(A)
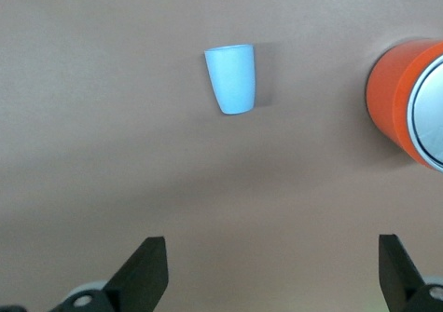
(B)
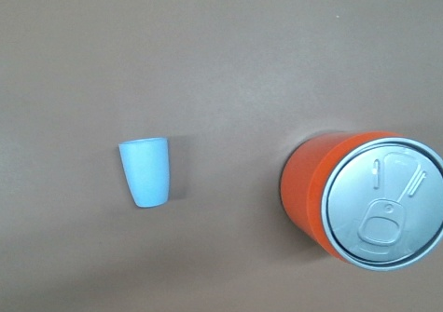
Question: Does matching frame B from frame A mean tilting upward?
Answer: Yes.

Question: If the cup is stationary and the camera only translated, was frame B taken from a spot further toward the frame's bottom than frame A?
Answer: No.

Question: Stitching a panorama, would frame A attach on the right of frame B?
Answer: No.

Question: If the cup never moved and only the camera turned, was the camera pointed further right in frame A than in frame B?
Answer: No.

